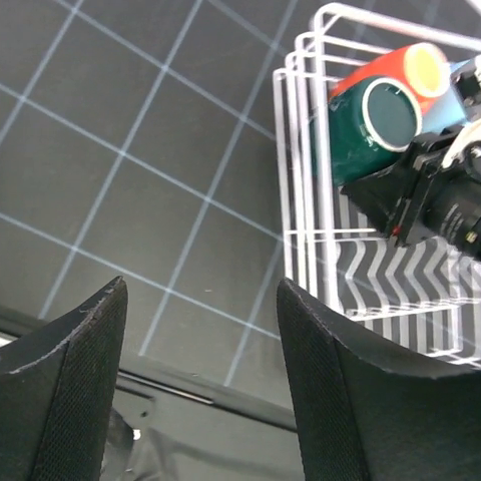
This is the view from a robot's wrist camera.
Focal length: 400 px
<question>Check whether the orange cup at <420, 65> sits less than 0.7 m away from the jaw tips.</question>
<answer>Yep.</answer>
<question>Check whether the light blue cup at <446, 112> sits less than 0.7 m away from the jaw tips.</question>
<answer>Yep.</answer>
